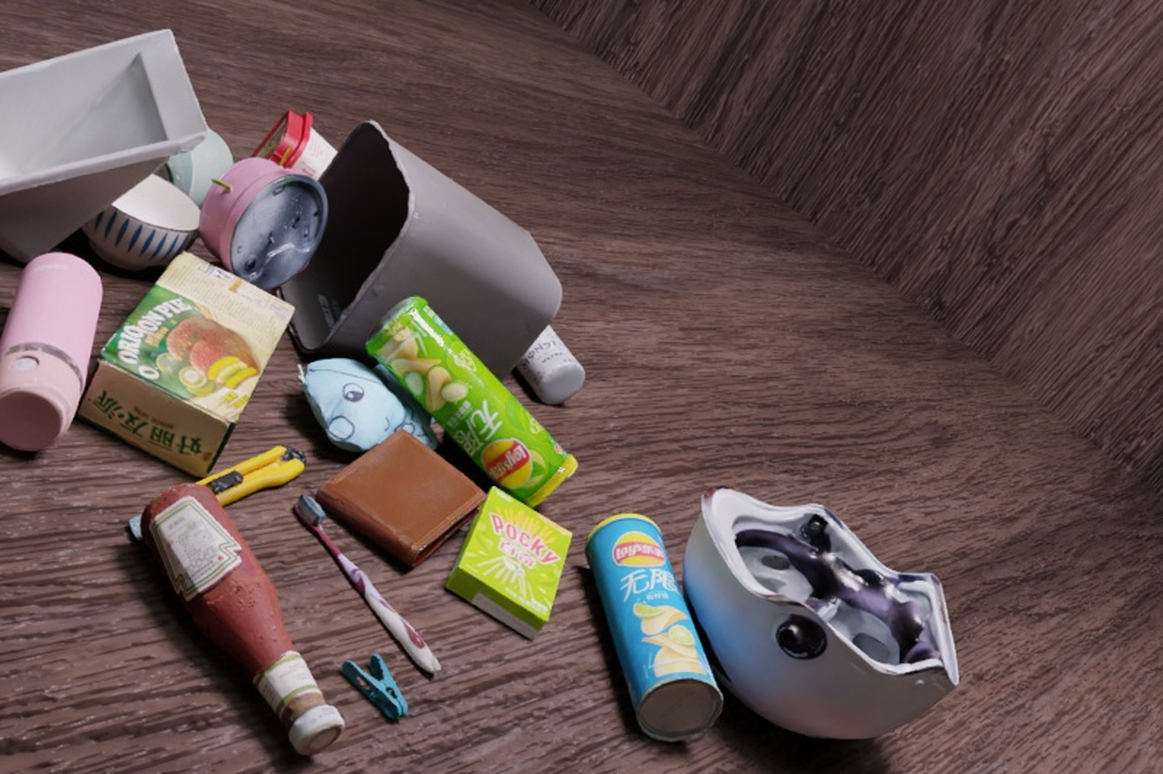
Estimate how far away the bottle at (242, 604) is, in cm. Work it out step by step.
Opposite edges: (163, 493), (324, 749)
True span across the line of sight ≈ 19.8 cm
Span in the image = √((324 − 163)² + (749 − 493)²) = 302 px
Focal length ≈ 1340 px
Depth = focal length × true span ÷ span in the image = 1340 × 19.8 ÷ 302 = 87.9 cm
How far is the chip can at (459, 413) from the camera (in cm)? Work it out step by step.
Opposite edges: (385, 316), (553, 492)
True span across the line of sight ≈ 22.2 cm
Span in the image = √((553 − 385)² + (492 − 316)²) = 243 px
Depth = focal length × true span ÷ span in the image = 1340 × 22.2 ÷ 243 = 122.4 cm
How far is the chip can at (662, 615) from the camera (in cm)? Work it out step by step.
Opposite edges: (605, 519), (690, 740)
True span across the line of sight ≈ 19.9 cm
Span in the image = √((690 − 605)² + (740 − 519)²) = 237 px
Depth = focal length × true span ÷ span in the image = 1340 × 19.9 ÷ 237 = 112.5 cm
